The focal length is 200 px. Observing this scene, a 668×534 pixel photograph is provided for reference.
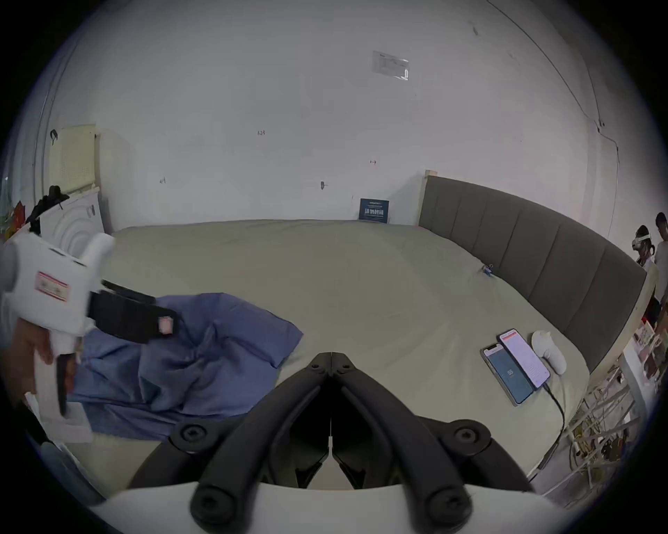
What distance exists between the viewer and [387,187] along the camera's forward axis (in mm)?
1053

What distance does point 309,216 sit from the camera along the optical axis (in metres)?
1.075

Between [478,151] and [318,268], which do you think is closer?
[318,268]

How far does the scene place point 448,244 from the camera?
0.734 metres

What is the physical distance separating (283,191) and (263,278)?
68.0cm

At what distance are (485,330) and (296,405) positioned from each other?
0.447 metres

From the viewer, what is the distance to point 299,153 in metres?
0.903

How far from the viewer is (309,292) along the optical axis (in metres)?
0.437

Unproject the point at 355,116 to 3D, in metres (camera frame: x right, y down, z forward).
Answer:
(0.112, -0.793, 0.838)

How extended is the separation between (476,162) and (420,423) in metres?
1.582

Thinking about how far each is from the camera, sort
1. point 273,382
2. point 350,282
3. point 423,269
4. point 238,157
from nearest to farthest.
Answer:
point 273,382
point 350,282
point 423,269
point 238,157

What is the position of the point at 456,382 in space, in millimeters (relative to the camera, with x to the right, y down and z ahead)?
(198, 186, 245)

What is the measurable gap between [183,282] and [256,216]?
68.6cm

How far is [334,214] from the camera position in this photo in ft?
3.578

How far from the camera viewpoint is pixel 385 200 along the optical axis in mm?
1089

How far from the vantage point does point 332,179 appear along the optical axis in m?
0.995

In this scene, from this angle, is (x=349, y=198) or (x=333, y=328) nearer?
(x=333, y=328)
